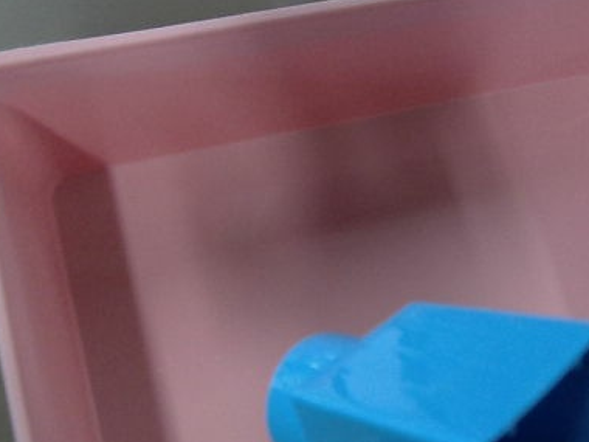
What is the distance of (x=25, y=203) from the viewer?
25.6 centimetres

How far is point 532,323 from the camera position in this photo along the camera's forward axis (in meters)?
0.117

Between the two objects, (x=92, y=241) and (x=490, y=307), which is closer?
(x=92, y=241)

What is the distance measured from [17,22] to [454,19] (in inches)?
7.33

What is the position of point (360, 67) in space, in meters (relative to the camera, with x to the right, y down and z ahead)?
(0.025, -0.059, 0.279)

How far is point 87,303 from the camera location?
0.970 ft

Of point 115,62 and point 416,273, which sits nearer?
point 115,62

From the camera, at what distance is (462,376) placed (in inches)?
4.29

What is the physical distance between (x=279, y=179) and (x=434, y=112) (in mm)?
82

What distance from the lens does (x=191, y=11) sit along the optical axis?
0.330 m

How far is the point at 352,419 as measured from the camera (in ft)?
0.356

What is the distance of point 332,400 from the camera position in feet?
0.368

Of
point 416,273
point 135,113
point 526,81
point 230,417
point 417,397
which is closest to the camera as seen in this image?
point 417,397

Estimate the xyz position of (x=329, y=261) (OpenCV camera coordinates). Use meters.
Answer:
(0.015, 0.018, 0.317)

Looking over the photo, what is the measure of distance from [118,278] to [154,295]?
0.053ft

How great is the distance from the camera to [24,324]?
205mm

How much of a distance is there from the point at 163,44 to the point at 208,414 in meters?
0.154

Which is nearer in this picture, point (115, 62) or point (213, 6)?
point (115, 62)

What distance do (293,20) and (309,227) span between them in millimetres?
110

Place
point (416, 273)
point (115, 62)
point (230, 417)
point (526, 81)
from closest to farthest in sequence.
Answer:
1. point (115, 62)
2. point (230, 417)
3. point (416, 273)
4. point (526, 81)

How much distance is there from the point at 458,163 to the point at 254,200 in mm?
98

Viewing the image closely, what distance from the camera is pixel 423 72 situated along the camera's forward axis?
0.989 feet

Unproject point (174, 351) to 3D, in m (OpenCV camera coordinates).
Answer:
(-0.050, 0.054, 0.299)
